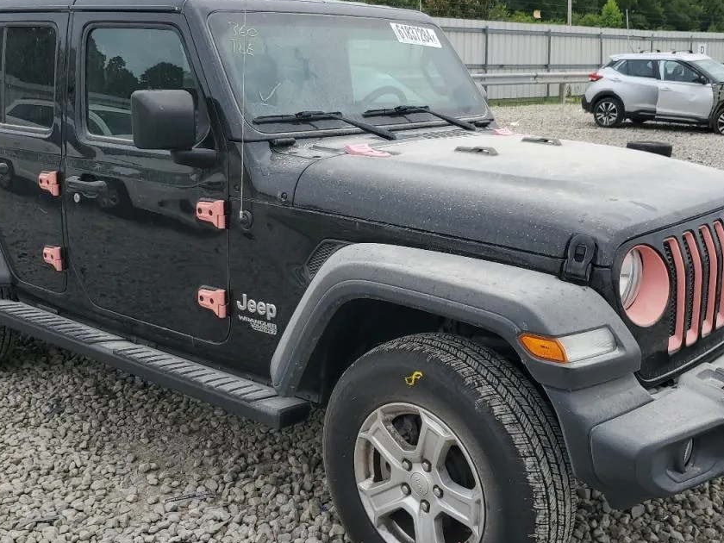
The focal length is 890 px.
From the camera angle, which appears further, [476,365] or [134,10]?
[134,10]

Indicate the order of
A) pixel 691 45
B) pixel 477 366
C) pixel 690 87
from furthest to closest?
1. pixel 691 45
2. pixel 690 87
3. pixel 477 366

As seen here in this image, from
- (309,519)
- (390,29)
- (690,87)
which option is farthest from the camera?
(690,87)

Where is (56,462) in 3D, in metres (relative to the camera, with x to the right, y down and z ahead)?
(-1.36, 0.85, 3.99)

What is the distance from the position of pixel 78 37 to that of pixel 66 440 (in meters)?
1.85

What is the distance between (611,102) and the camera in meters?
17.8

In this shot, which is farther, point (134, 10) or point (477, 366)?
point (134, 10)

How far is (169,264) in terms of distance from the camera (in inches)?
144

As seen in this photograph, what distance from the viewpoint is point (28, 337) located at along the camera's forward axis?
5070mm

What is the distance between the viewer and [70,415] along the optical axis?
14.6 ft

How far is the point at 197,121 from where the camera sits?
3.44m

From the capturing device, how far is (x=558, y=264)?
2.67 m

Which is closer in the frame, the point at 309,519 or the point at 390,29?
the point at 309,519

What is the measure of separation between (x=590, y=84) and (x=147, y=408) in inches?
615

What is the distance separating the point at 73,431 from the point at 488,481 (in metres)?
2.43

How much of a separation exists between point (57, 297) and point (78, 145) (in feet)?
2.61

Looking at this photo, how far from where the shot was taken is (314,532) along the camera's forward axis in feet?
11.2

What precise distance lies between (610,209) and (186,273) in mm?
1722

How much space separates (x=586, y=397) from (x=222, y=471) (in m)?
1.90

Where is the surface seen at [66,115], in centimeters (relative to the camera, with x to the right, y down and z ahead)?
(-133, -70, 403)

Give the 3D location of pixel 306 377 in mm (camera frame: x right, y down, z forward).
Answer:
(-202, 387, 3240)

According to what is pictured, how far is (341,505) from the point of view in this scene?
3053 millimetres

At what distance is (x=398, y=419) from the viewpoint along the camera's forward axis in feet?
9.61
